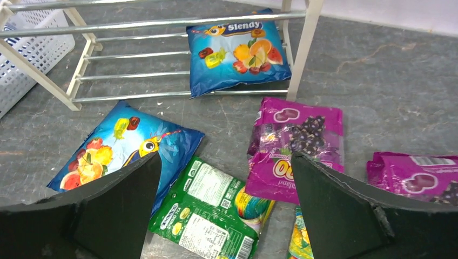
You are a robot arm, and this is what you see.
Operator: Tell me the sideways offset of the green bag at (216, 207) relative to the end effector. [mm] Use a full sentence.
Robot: Seen from the wrist camera, the green bag at (216, 207) is offset from the fingertips by 16 millimeters to the left.
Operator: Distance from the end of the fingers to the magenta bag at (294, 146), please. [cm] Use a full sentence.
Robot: The magenta bag at (294, 146) sits 22.4 centimeters from the gripper's fingertips.
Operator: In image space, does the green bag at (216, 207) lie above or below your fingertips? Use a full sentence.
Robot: The green bag at (216, 207) appears below the fingertips in the frame.
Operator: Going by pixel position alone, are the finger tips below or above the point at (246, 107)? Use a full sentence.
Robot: In the frame, the finger tips are below the point at (246, 107).
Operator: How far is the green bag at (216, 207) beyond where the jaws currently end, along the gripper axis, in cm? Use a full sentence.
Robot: Measured along the approach axis, the fingertips are short of the green bag at (216, 207) by 4.9 centimeters.
